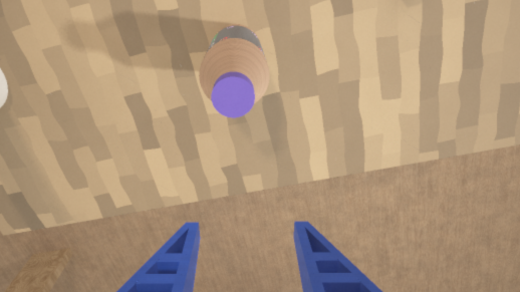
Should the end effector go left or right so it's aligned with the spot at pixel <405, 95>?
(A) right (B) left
(A)
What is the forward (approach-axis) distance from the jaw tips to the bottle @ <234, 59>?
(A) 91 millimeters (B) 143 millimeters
(B)
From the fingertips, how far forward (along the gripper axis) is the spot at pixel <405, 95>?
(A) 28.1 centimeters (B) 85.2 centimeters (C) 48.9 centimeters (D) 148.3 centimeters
(A)
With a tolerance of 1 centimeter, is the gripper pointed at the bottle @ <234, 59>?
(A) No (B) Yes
(A)
